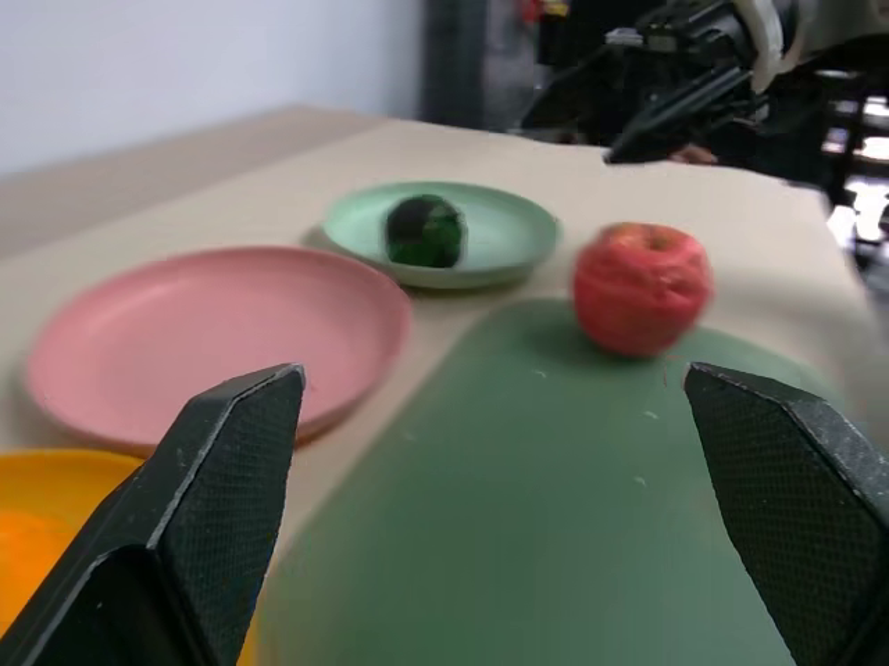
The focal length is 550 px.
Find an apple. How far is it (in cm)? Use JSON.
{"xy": [643, 278], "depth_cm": 28.5}
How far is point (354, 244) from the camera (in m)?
0.432
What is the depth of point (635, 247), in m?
0.296
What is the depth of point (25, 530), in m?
0.198
